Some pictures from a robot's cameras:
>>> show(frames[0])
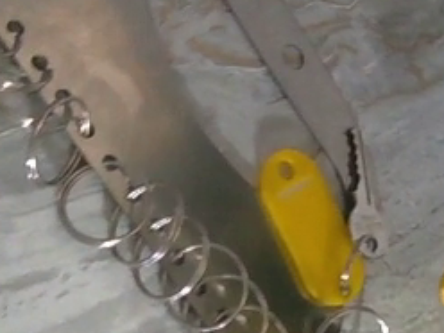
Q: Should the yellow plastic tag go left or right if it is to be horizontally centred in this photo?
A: Left
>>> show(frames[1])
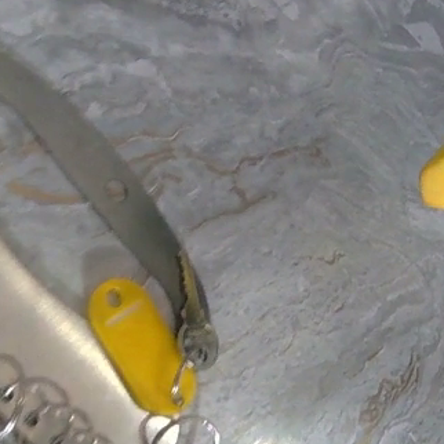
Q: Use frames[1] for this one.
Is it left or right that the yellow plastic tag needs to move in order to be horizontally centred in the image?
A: Right
